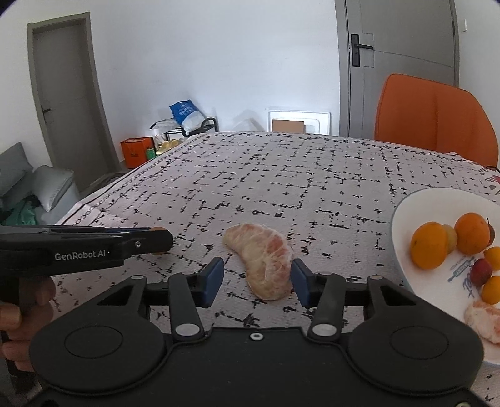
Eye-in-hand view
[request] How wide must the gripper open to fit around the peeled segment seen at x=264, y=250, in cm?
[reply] 3.8cm
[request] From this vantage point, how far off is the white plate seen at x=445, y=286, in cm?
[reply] 13.8cm
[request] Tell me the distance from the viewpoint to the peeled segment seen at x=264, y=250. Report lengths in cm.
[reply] 18.5cm
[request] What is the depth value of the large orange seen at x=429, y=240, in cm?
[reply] 14.4cm
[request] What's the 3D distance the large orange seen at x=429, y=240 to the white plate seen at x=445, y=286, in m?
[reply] 0.045m
